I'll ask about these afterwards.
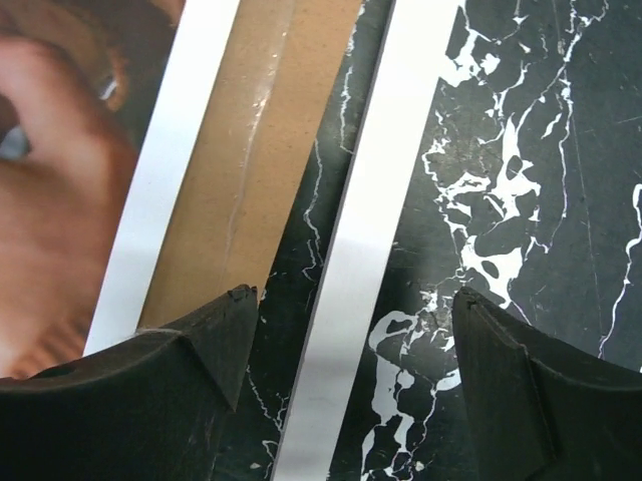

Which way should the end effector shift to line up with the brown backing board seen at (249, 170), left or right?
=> left
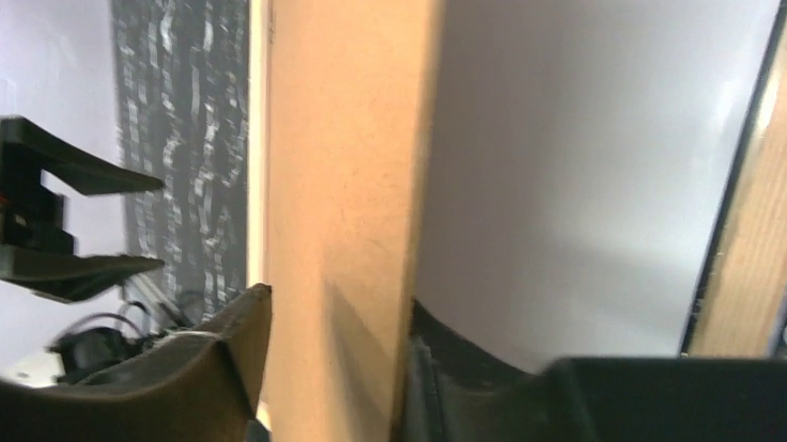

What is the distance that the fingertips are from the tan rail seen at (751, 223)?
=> 0.143 meters
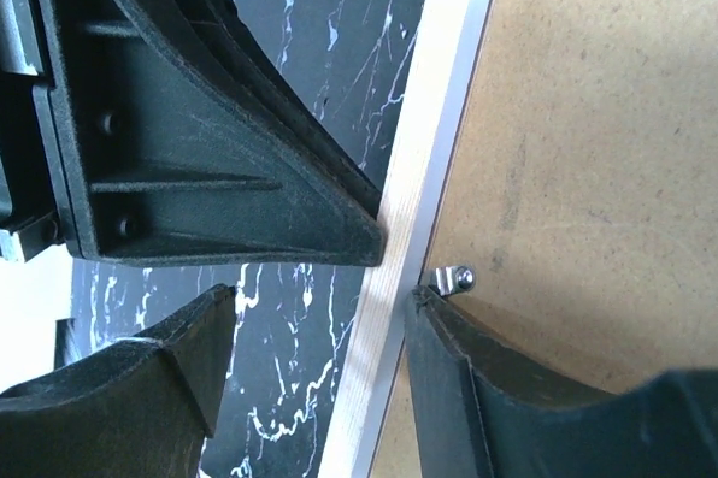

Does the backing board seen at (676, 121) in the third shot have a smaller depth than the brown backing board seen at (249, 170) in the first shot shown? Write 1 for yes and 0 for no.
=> 1
